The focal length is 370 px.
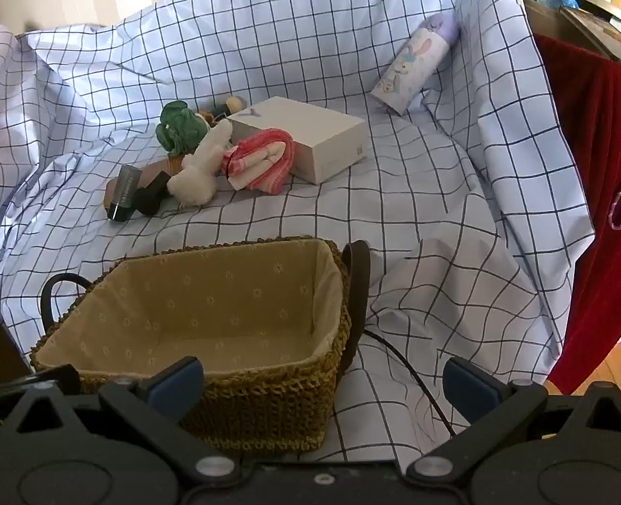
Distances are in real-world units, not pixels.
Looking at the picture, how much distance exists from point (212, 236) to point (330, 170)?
0.506 ft

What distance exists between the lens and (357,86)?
1.935ft

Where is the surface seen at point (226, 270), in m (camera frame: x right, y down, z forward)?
(-0.080, 0.017, 0.349)

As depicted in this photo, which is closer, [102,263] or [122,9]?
[102,263]

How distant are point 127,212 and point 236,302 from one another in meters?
0.190

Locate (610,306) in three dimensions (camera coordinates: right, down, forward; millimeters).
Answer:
(371, 63, 347)

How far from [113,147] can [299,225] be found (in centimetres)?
42.6

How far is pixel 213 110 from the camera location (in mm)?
620

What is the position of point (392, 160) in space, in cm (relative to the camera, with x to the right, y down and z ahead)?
(9.8, -11.1, 43.3)

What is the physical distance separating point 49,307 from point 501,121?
45.8 centimetres

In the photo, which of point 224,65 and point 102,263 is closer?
point 102,263

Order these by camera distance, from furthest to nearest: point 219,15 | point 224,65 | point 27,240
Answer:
point 224,65 → point 219,15 → point 27,240

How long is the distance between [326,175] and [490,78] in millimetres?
219

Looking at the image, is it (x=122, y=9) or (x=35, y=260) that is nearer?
(x=35, y=260)

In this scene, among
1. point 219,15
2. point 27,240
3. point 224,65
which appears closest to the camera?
point 27,240

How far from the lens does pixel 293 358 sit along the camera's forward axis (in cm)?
32.3

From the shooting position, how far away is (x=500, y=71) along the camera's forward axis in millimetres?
330

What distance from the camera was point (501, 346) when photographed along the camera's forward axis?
35.8 cm

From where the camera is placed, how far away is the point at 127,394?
7.7 centimetres

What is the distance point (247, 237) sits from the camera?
0.359m

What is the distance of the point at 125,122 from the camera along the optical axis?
61.9 centimetres

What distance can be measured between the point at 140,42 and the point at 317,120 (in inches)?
15.27

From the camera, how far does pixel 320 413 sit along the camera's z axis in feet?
0.659
